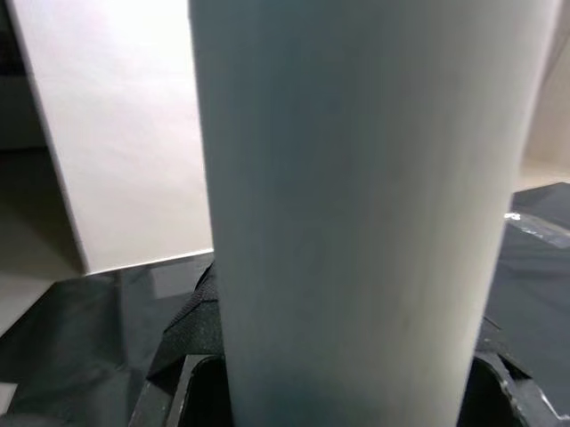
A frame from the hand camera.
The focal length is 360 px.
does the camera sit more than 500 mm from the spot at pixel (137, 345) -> no
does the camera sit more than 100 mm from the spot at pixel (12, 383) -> yes
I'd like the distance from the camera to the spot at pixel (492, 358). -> 62 mm
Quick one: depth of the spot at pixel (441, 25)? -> 39 mm
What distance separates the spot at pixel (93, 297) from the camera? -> 356 mm
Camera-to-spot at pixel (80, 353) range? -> 291 mm
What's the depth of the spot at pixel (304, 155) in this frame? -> 45 mm
